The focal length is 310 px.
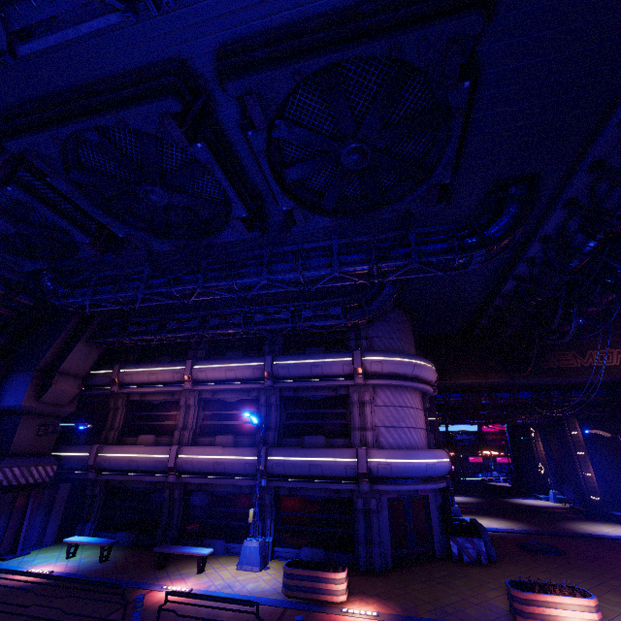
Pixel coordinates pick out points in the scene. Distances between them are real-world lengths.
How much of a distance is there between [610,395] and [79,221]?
3420 cm

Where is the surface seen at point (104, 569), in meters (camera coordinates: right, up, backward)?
(-8.55, -10.72, -12.88)

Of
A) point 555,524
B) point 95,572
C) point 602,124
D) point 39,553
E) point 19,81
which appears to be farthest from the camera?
point 555,524

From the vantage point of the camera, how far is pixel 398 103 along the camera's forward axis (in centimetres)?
725

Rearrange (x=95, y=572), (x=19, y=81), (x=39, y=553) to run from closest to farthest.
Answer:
(x=19, y=81) → (x=95, y=572) → (x=39, y=553)

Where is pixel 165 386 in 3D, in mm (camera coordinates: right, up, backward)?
(-8570, -4500, -18344)

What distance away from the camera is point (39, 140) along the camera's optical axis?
7605mm

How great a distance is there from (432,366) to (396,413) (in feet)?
11.9

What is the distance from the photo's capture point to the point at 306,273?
34.1 ft

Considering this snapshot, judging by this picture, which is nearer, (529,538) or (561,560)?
(561,560)

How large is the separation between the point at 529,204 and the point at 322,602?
47.7ft

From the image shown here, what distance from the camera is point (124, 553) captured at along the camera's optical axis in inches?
582

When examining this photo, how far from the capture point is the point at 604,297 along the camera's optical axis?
12875mm

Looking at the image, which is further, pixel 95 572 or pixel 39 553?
pixel 39 553

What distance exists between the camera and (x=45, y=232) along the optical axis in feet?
36.7

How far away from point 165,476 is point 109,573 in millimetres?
4250

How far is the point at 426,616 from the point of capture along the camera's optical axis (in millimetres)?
9523

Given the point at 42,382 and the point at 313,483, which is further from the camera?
the point at 42,382

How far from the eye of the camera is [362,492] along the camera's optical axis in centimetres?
1422

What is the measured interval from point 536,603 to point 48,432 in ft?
71.2

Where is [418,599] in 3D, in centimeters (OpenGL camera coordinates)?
(370, -989, -1063)

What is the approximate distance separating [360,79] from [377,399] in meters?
13.5

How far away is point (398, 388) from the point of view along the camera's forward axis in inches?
643
